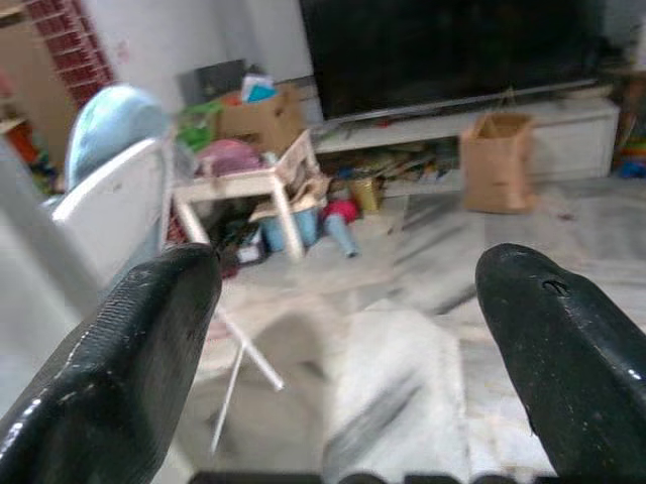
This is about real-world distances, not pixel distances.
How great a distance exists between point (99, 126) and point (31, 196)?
296 mm

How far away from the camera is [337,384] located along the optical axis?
1.063 m

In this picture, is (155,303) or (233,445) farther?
(233,445)

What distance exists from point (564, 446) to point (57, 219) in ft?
1.666

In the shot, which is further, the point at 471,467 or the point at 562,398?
the point at 471,467

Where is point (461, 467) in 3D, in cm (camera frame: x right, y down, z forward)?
(27.4, 45.7, 83.0)

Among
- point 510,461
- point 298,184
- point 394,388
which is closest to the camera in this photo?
point 510,461

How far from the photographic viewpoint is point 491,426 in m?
0.887

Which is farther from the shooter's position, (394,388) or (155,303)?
(394,388)

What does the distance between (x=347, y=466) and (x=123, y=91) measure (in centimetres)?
83.9

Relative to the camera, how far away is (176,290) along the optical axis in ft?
0.250

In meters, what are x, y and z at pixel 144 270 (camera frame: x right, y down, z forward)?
(-0.034, 0.005, 0.076)

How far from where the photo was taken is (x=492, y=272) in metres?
0.088

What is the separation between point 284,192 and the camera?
58.37 inches

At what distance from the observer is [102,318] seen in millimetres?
62

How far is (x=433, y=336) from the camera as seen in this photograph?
1.132 meters

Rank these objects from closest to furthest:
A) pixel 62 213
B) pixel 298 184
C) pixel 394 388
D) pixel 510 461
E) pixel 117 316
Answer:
pixel 117 316, pixel 62 213, pixel 510 461, pixel 394 388, pixel 298 184

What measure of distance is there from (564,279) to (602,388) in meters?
0.021

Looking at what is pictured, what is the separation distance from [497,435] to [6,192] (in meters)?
0.937

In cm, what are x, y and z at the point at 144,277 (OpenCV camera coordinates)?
(-3.2, 0.6, 7.3)

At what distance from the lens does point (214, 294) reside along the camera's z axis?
9.7cm

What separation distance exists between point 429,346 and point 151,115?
861 mm

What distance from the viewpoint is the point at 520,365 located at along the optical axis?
82mm
